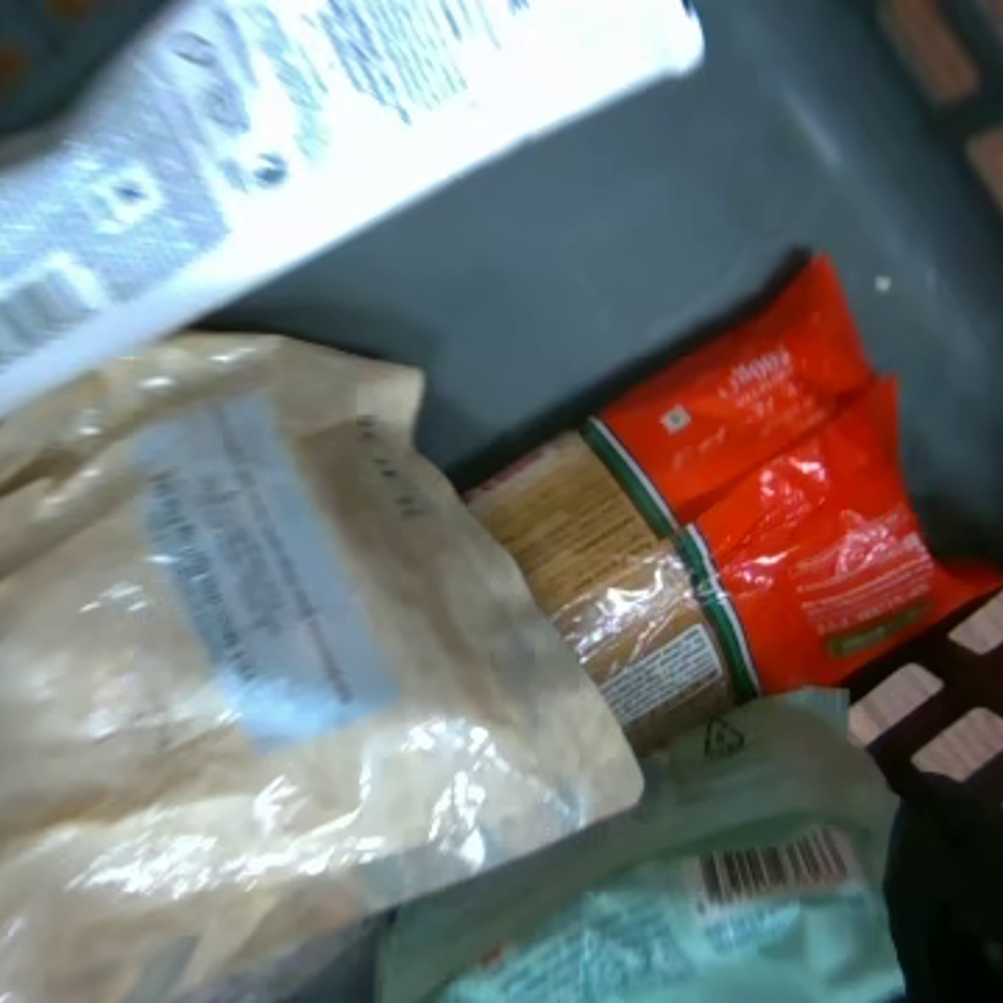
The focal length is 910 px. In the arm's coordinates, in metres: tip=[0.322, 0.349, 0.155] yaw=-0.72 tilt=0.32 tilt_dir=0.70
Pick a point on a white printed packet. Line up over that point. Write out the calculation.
White printed packet: at (193, 639)
Spot straight below the gripper: (379, 613)
Error right in the picture ≈ -0.037 m
Error up in the picture ≈ -0.007 m
Picture right, in the arm's axes = (cos(yaw), sin(yaw)) = (cos(-0.72), sin(-0.72)) = (0.752, -0.659)
Picture up, in the arm's axes = (-sin(yaw), cos(yaw)) = (0.659, 0.752)
Move = error right × picture right + error up × picture up = -0.037 × (0.752, -0.659) + (-0.007) × (0.659, 0.752) = (-0.032, 0.019) m
Goal = tip + move = (0.322, 0.349) + (-0.032, 0.019) = (0.290, 0.368) m
Distance to move = √((-0.032)² + 0.019²) = 0.037 m
Already lined up (within 0.02 m)? 0.037 ≥ 0.02, so no
